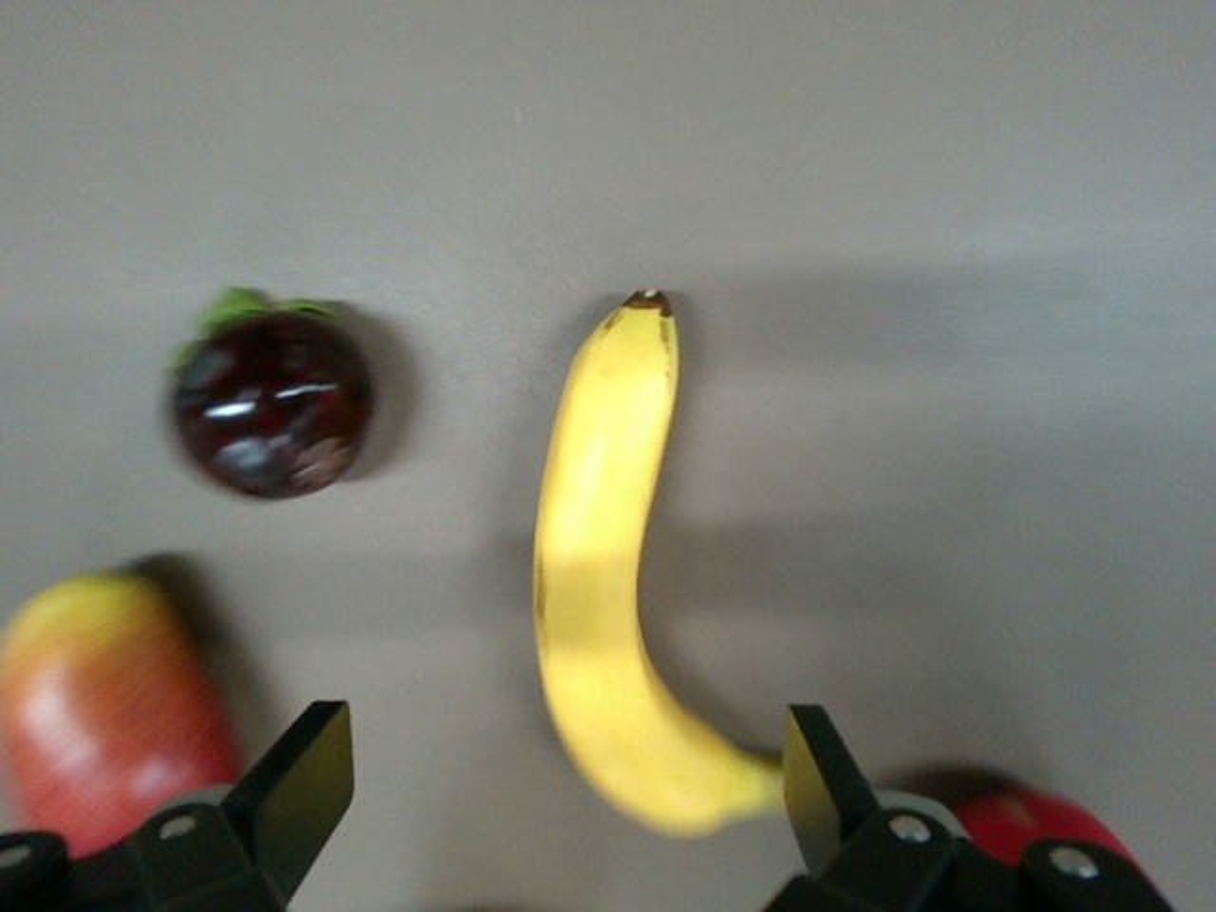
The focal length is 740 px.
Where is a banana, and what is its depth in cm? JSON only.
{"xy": [599, 572], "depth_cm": 22.9}
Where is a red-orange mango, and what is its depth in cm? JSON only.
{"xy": [105, 705], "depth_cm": 22.9}
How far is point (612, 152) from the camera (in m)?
0.239
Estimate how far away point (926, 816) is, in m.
0.106
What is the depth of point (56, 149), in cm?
24.4
